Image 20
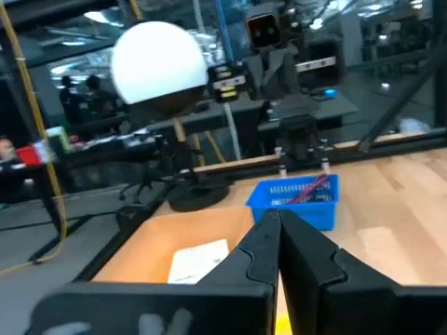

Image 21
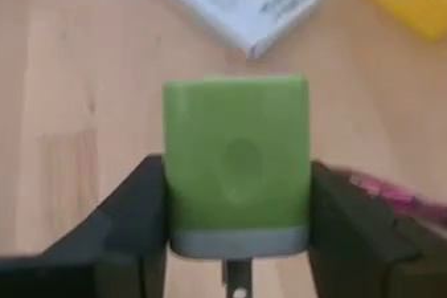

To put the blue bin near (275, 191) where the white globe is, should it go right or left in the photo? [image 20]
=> Left
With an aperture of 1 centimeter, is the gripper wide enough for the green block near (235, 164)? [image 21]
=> No
